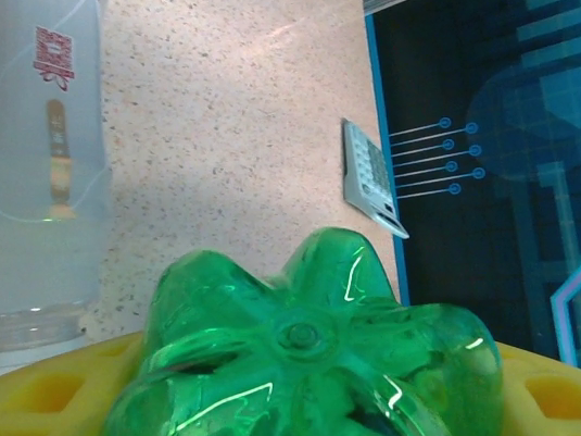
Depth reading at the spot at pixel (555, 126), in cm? roughly 59.9 centimetres
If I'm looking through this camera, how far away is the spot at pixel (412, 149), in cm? roughly 71.2 centimetres
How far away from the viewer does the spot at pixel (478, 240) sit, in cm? roughly 65.2 centimetres
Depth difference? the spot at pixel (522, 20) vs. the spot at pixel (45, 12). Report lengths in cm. roughly 45.8 centimetres
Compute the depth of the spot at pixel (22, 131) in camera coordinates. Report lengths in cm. roughly 15.5 centimetres
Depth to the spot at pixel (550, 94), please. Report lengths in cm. roughly 60.3 centimetres
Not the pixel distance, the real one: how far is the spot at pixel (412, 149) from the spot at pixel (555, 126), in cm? roughly 21.1 centimetres
